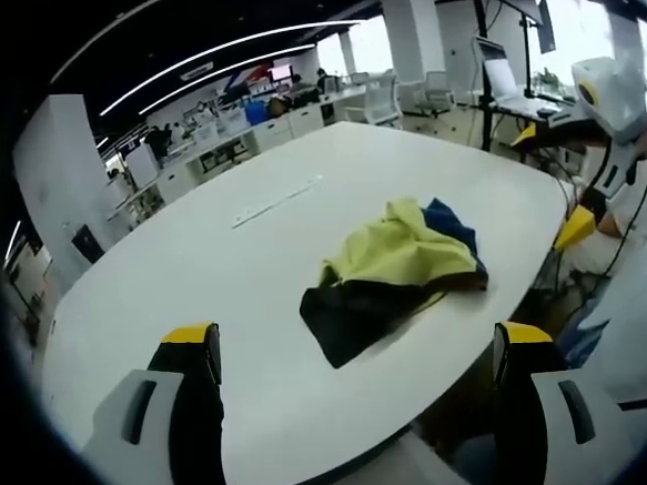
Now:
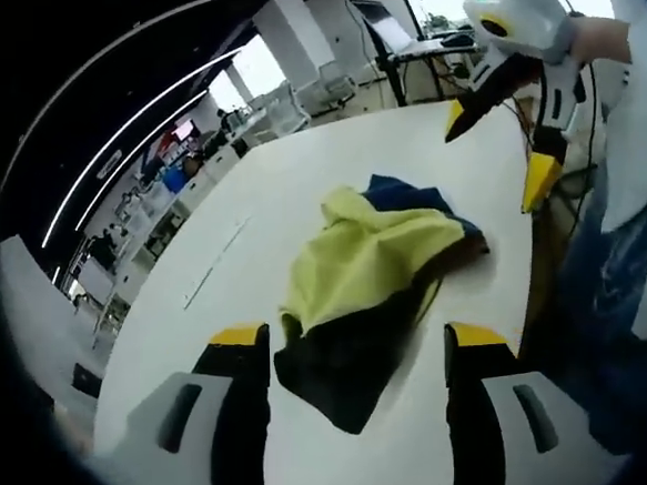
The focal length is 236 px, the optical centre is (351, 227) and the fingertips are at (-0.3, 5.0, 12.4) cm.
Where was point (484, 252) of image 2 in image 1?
[482, 289]
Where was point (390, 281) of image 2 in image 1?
[413, 276]
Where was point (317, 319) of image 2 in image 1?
[355, 276]
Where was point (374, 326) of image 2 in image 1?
[387, 300]
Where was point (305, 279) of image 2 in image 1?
[355, 249]
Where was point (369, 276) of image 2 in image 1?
[401, 266]
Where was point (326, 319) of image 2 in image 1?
[362, 278]
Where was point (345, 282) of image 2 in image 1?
[384, 263]
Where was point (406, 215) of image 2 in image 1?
[444, 239]
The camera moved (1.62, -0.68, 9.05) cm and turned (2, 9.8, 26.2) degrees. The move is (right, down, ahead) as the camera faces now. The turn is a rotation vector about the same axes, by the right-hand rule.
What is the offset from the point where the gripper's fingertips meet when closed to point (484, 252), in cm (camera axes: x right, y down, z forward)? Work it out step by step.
Same point in image 1: (482, 289)
Lens distortion: too large to triangulate
Depth ≈ 20.7 cm
Right of the camera ≈ 13.2 cm
Down from the camera ≈ 2.5 cm
Offset = (right, down, depth) - fingertips = (13.2, 2.5, 20.7) - (-0.3, 5.0, 12.4) = (13.5, -2.5, 8.3) cm
Between the fingers? no
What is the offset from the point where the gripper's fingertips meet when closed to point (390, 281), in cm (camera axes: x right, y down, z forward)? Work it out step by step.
Same point in image 1: (413, 276)
Lens distortion: small
Corrected for the turn = (413, 276) rotated by (-2, -9.8, -26.2) degrees = (389, 260)
Shift in y = 260 - 281 = -21 px
Pixels from centre = 260 - 227 = 33 px
Depth = (focal length · move down - pixels from centre · move ahead) / shift = (236 · (-0.68) - 33 · 9.05) / (-21) = (-160.48 - 298.65) / (-21) = -459.13 / (-21) = 21.9 cm
Right of the camera = (x - centre x) · depth / focal length = (390 - 351) · 21.9 / 236 = 3.6 cm
Down from the camera = (y - centre y) · depth / focal length = (281 - 227) · 21.9 / 236 = 5.0 cm
Offset = (right, down, depth) - fingertips = (3.6, 5.0, 21.9) - (-0.3, 5.0, 12.4) = (3.9, 0.0, 9.5) cm
Between the fingers? no
